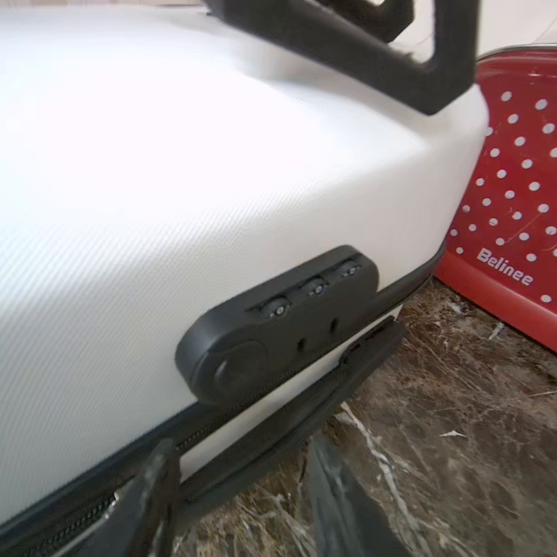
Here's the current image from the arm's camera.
Please give the three-axis offset from the jaws to the small white glossy hard-shell suitcase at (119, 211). -> 1.2 inches left, 2.6 inches up, 0.5 inches forward
